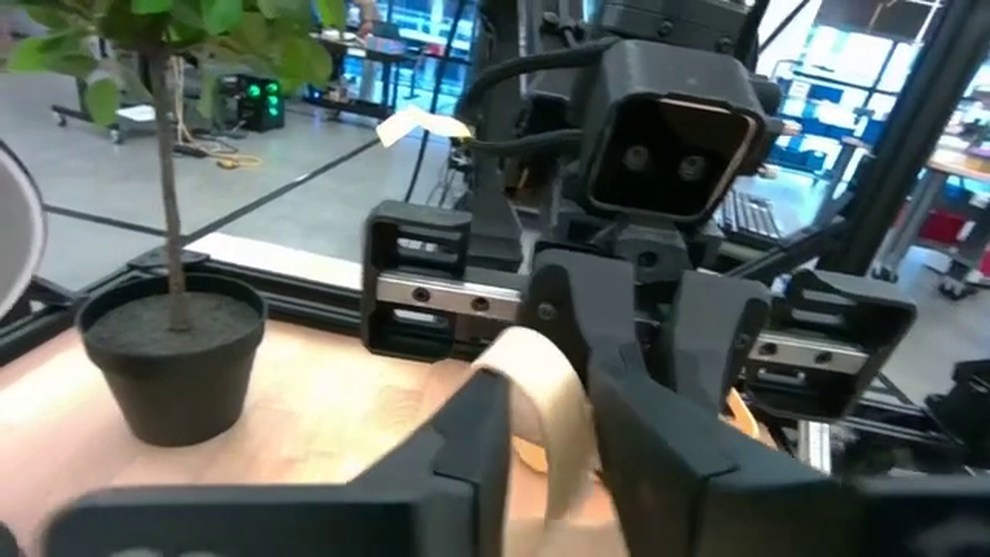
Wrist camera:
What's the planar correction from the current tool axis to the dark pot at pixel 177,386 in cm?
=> left by 23.4 centimeters / down by 12.9 centimeters
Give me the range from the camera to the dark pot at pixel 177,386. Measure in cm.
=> 34.5 centimeters
